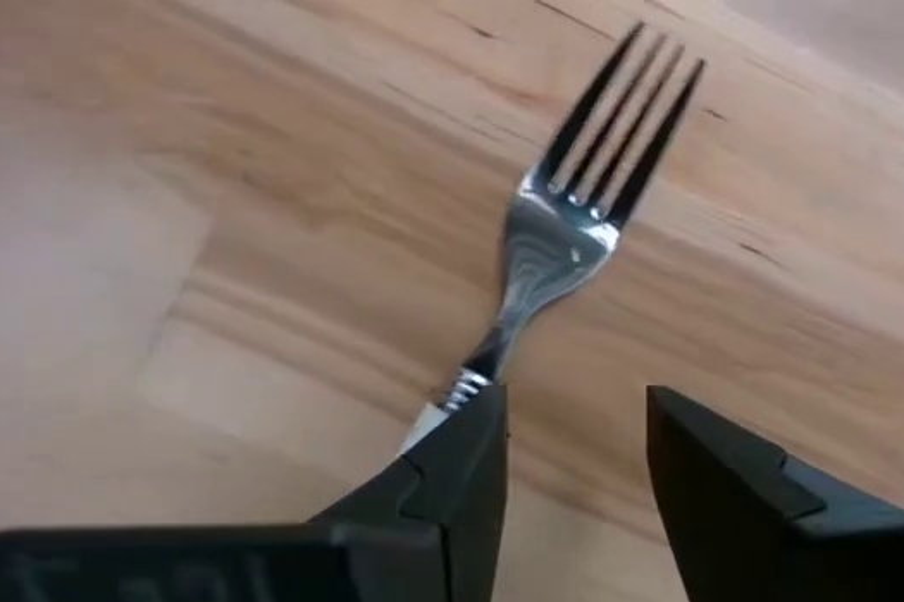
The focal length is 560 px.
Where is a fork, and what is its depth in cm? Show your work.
Position in the image: (563, 224)
Edges: (505, 229), (595, 273)
Apparent size = sqrt((595 - 505)^2 + (273 - 229)^2) = 100 px
Physical size ≈ 2.2 cm
Depth = focal length * physical size / apparent size = 560 * 2.2 / 100 = 12.3 cm
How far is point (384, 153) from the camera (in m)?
0.12
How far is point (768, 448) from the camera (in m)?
0.08
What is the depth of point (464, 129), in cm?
12.2
